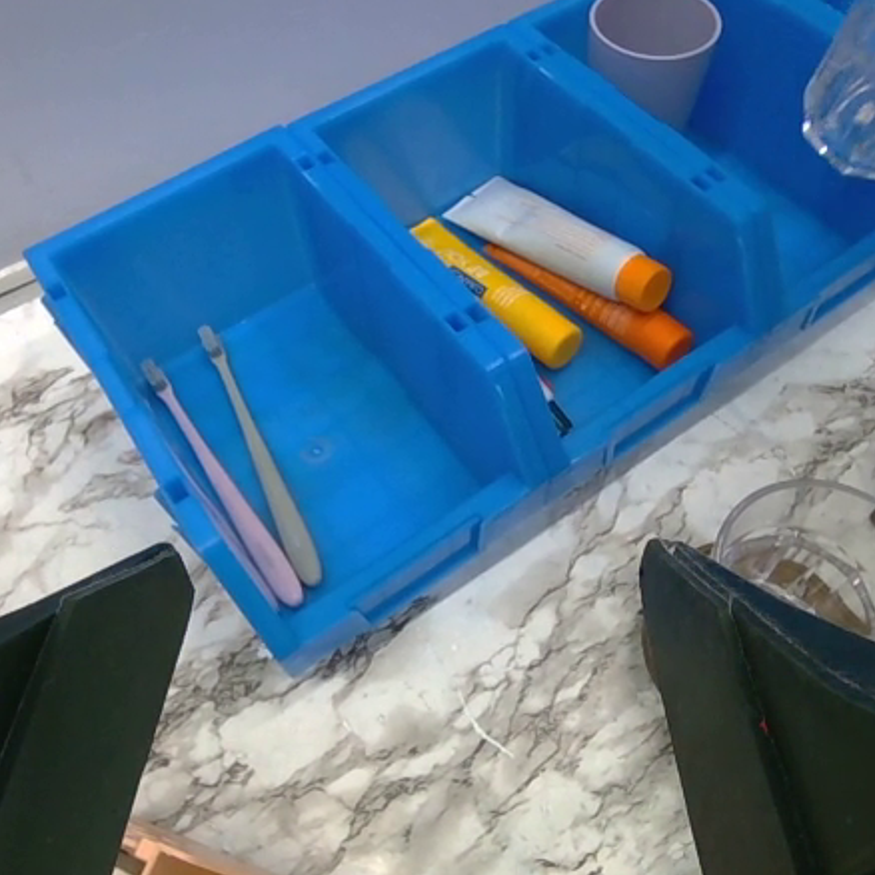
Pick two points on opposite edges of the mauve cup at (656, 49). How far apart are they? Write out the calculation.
Physical size ≈ 7.8 cm
Endpoints: (589, 25), (706, 67)
Apparent size = sqrt((706 - 589)^2 + (67 - 25)^2) = 124 px
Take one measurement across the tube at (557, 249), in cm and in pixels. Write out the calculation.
Physical size ≈ 3.4 cm
Endpoints: (549, 268), (574, 216)
Apparent size = sqrt((574 - 549)^2 + (268 - 216)^2) = 58 px
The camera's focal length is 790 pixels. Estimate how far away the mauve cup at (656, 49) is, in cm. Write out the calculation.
Depth = focal length * physical size / apparent size = 790 * 7.8 / 124 = 49.7 cm
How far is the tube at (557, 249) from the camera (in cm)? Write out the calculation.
Depth = focal length * physical size / apparent size = 790 * 3.4 / 58 = 46.3 cm
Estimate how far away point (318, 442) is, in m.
0.452
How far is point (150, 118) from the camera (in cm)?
51.7
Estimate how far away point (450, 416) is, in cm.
41.5
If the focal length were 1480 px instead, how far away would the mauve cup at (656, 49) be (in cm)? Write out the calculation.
Depth = focal length * physical size / apparent size = 1480 * 7.8 / 124 = 93.1 cm
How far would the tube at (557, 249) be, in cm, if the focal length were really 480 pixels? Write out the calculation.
Depth = focal length * physical size / apparent size = 480 * 3.4 / 58 = 28.1 cm
